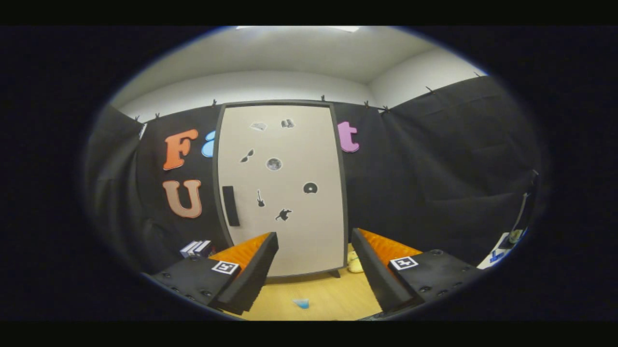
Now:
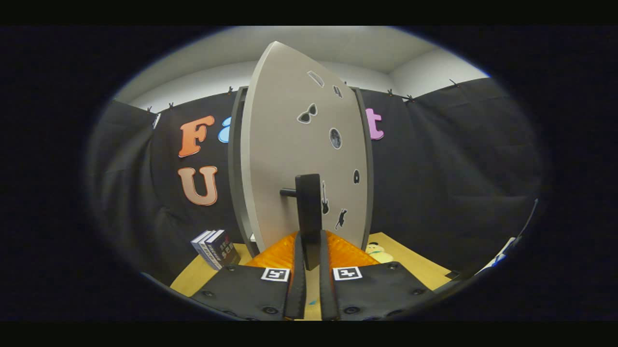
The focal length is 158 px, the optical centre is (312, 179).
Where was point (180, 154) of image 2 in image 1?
[165, 167]
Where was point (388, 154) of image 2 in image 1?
[363, 165]
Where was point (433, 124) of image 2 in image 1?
[408, 133]
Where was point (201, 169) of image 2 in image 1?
[185, 183]
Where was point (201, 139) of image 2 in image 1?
[184, 152]
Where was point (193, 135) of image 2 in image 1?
[178, 148]
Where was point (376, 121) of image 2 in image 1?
[352, 134]
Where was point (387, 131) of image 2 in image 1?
[362, 143]
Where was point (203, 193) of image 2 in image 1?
[188, 206]
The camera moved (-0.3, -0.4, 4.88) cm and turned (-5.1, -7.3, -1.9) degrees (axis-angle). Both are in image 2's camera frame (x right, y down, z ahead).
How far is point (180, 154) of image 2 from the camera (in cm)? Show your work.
Match in image 1: (165, 167)
Lens distortion: too large to triangulate
Estimated depth ≈ 83.2 cm
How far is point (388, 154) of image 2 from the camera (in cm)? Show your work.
Match in image 1: (363, 165)
Lens distortion: too large to triangulate
Estimated depth ≈ 106.3 cm
